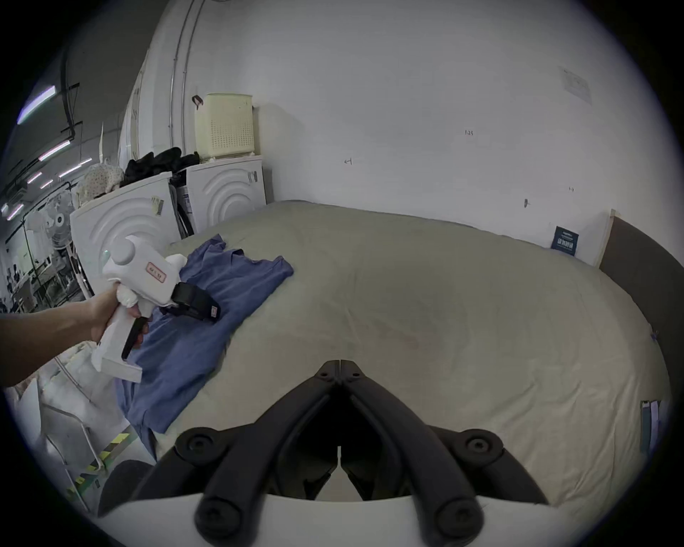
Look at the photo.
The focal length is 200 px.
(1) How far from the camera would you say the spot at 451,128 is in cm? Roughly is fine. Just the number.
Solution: 71
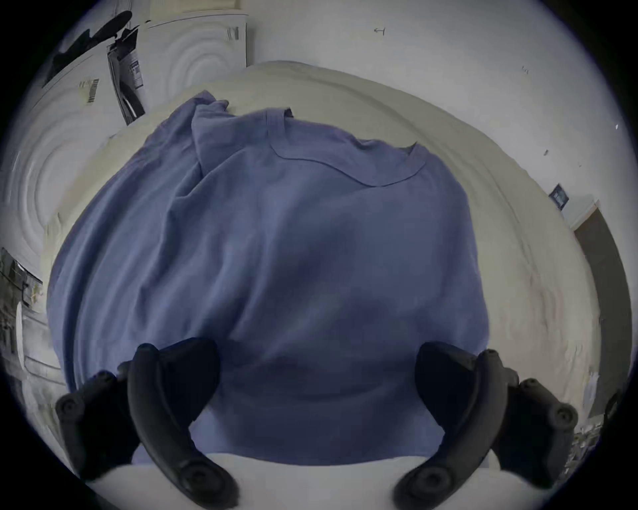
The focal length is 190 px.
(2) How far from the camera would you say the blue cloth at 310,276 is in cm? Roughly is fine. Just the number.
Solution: 13
